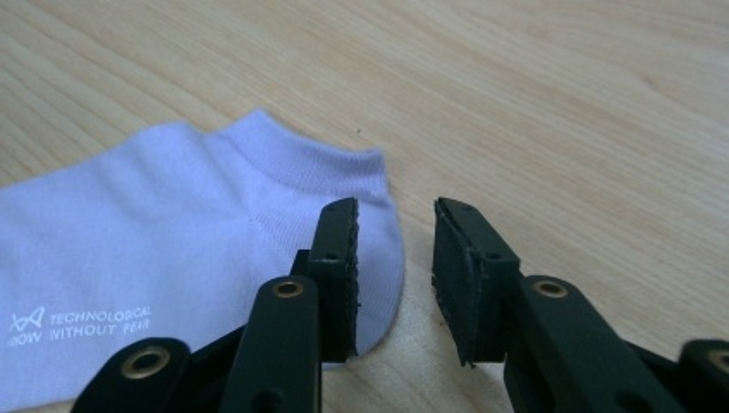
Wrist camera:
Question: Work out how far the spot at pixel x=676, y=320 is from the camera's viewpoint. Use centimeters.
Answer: 10.1

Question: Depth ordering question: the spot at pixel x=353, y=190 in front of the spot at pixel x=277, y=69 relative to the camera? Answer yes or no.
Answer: Yes.

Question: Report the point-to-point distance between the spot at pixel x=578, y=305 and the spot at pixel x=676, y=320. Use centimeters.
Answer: 6.3

